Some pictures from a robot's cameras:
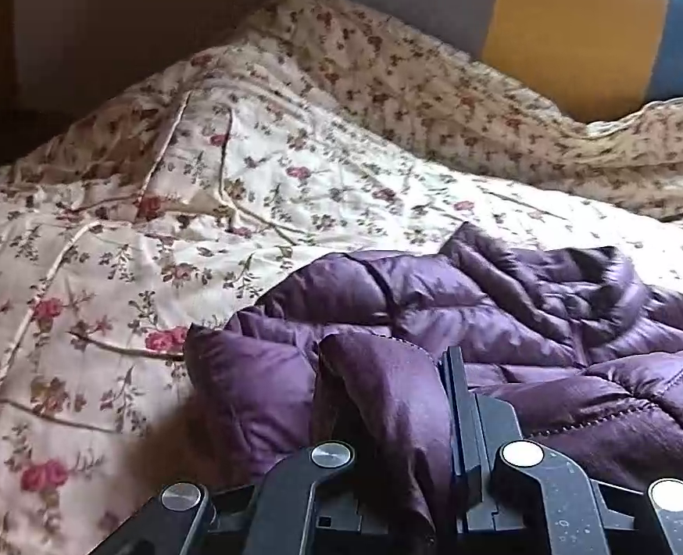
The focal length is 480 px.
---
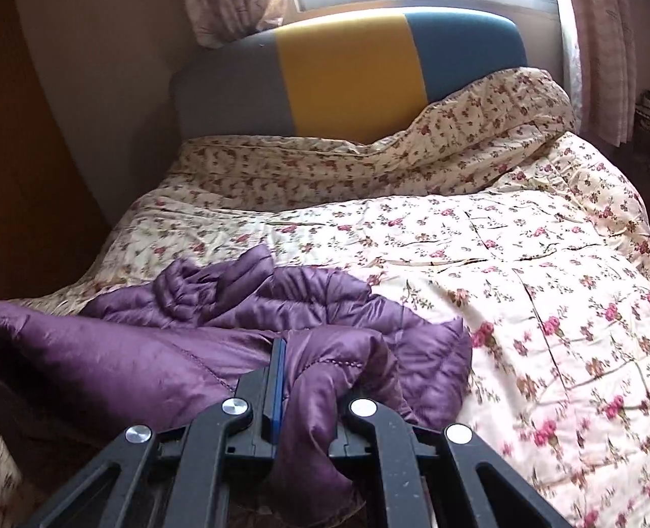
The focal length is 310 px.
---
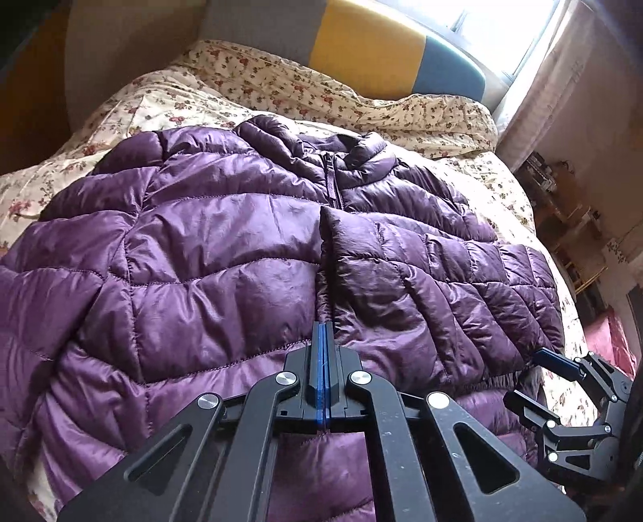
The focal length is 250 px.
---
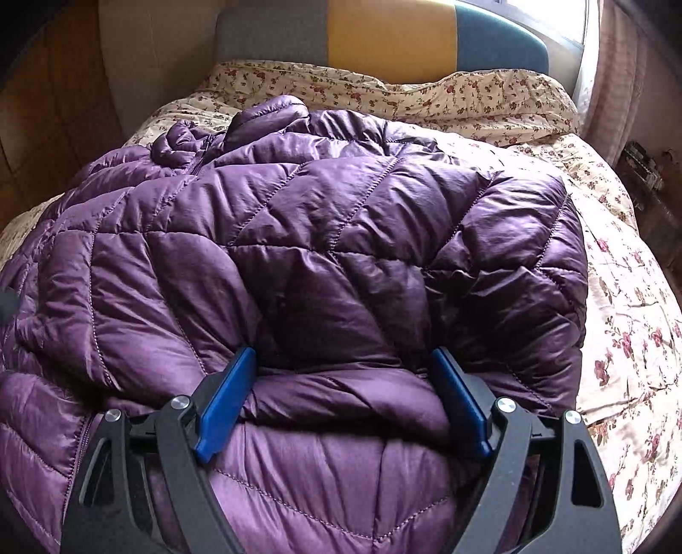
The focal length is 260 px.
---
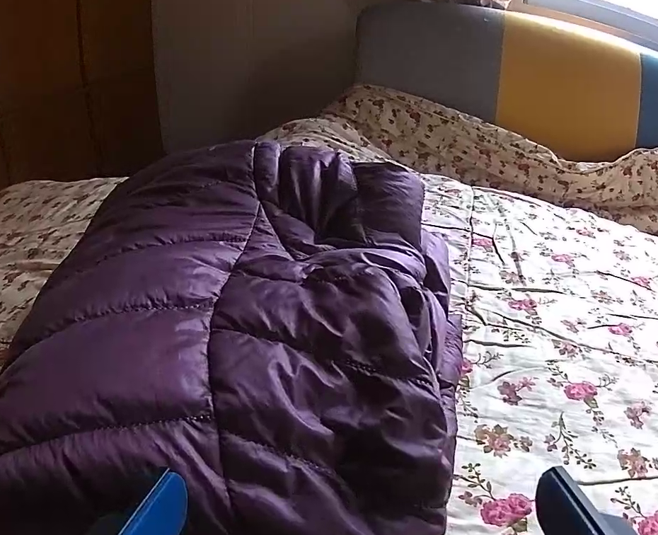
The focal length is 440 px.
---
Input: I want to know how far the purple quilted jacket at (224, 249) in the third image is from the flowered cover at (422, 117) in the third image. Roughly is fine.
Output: It comes to 87 cm.
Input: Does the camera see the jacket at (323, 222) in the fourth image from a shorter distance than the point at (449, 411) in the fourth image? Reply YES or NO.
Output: NO.
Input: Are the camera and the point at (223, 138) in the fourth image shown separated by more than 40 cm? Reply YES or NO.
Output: NO.
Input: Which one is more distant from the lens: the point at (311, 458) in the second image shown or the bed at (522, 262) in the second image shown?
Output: My answer is the bed at (522, 262) in the second image shown.
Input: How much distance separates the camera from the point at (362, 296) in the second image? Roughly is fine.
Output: 32 cm.
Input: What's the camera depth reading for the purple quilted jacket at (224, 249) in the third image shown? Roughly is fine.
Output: Roughly 14 cm from the viewpoint.
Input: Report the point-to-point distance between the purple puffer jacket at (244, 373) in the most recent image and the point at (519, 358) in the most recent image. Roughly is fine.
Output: About 24 cm, straight-line.
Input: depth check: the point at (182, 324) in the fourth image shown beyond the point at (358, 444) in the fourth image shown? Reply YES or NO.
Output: YES.
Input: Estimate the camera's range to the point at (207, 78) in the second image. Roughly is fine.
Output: Estimated at 78 cm.
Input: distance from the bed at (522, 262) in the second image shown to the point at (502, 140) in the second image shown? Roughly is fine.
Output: That's roughly 56 cm.
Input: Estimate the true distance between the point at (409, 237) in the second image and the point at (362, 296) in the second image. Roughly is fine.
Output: I'd say 24 cm.
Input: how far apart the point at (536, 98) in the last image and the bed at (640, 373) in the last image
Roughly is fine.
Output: My estimate is 90 cm.
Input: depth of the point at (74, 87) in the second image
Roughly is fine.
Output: Around 91 cm.
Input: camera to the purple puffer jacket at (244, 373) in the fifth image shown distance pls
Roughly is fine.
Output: About 13 cm.
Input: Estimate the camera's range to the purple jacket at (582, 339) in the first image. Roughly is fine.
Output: Roughly 33 cm from the viewpoint.
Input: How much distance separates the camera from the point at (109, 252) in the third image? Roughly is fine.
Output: I'd say 10 cm.
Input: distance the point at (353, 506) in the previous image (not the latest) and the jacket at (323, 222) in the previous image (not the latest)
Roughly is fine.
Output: Around 12 cm.
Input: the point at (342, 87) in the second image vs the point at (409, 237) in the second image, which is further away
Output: The point at (342, 87) in the second image, it's more distant.
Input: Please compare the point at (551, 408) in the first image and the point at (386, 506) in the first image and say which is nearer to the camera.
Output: Pretty sure it's the point at (386, 506) in the first image.
